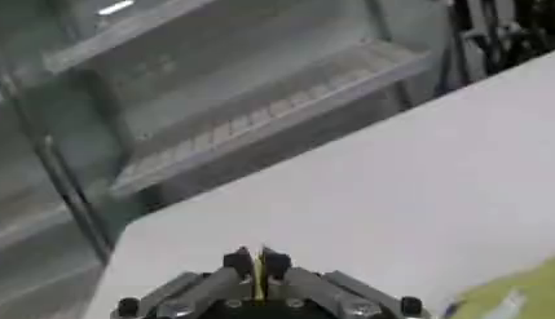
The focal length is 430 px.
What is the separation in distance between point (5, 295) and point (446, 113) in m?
1.687

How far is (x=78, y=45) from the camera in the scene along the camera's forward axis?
38.50 inches

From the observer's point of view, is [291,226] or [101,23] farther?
[101,23]

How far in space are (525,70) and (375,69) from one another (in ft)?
1.680

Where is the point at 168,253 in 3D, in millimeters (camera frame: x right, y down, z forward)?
(-143, 123, 547)

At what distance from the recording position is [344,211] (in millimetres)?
491

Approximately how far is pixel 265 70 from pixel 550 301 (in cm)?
119.7

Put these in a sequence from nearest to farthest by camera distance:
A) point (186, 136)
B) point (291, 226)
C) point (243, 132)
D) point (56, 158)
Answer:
point (291, 226) → point (56, 158) → point (243, 132) → point (186, 136)

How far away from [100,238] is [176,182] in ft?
1.531

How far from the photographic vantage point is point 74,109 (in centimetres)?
113.1

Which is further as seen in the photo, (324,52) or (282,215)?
(324,52)

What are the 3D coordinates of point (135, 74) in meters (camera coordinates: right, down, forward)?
(-0.470, -0.282, 1.364)

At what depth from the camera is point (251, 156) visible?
1468mm

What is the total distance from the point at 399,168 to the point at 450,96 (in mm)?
205

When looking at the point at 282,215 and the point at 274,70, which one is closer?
the point at 282,215

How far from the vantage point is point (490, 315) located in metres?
0.303

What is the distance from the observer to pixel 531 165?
0.444 metres

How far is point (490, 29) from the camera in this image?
1.194m

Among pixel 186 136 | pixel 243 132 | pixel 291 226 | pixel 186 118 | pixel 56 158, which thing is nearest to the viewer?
pixel 291 226

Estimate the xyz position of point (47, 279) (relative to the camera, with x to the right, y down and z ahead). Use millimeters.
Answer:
(-877, 459, 1538)

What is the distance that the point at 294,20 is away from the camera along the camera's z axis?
137.1cm

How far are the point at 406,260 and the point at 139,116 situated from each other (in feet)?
3.943

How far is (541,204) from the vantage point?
0.390 metres
